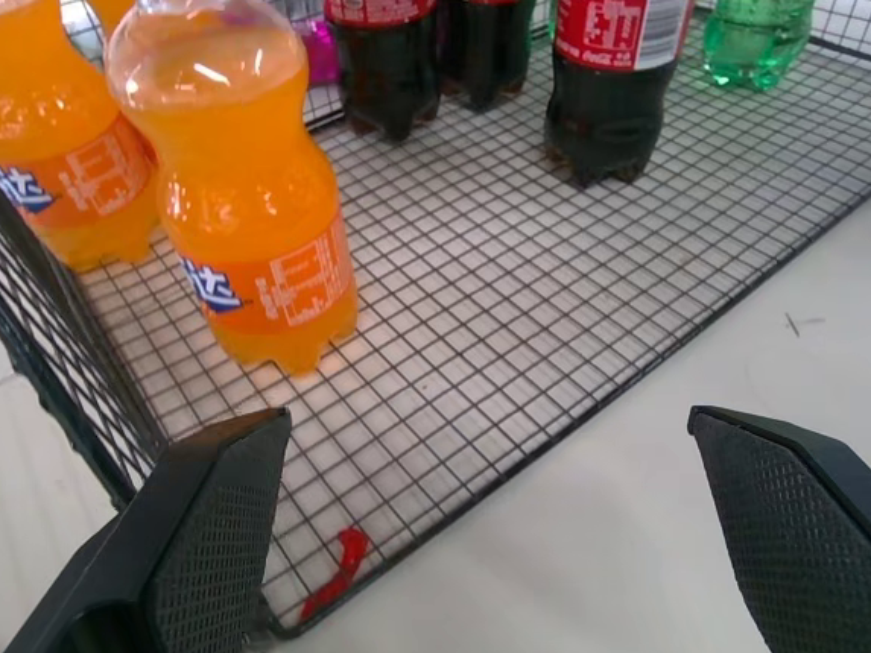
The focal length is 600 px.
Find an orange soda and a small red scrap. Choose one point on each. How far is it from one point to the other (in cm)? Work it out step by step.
Orange soda: pixel (247, 182), depth ≈ 18.4 cm
Small red scrap: pixel (350, 559), depth ≈ 20.2 cm
Difference across the image ≈ 12.6 cm
Depth difference = 20.2 - 18.4 = 1.8 cm
Total distance = sqrt(difference across the image^2 + depth difference^2) = sqrt(12.6^2 + 1.8^2) = 12.7 cm
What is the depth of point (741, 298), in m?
0.262
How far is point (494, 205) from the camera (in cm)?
31.4
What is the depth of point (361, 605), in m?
0.193
